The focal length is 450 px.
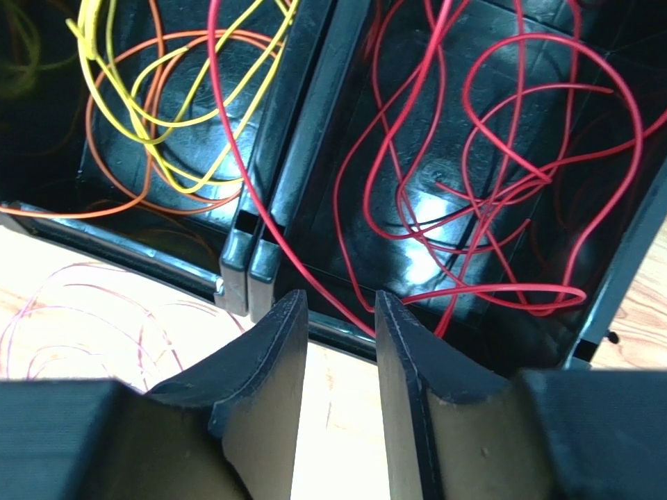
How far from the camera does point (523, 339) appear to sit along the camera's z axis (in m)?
0.180

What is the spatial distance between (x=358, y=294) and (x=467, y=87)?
0.359 ft

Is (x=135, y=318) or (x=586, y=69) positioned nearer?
(x=586, y=69)

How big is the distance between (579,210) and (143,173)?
0.197 meters

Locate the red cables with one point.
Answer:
(487, 157)

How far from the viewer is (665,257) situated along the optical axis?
0.216m

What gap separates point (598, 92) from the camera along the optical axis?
7.39 inches

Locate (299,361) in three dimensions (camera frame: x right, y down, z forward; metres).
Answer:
(-0.009, 0.029, 0.115)

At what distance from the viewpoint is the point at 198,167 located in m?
0.218

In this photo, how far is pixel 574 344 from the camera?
0.147 meters

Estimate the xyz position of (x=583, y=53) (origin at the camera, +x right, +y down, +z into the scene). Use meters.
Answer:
(0.110, -0.087, 0.193)

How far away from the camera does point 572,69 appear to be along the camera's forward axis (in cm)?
19.5

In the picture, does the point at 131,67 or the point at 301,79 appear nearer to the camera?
the point at 301,79

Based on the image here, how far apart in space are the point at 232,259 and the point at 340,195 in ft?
0.270

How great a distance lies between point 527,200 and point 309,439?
17.6cm

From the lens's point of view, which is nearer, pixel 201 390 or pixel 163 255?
pixel 201 390

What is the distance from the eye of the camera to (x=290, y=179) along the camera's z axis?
5.57 inches

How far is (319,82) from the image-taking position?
134 millimetres
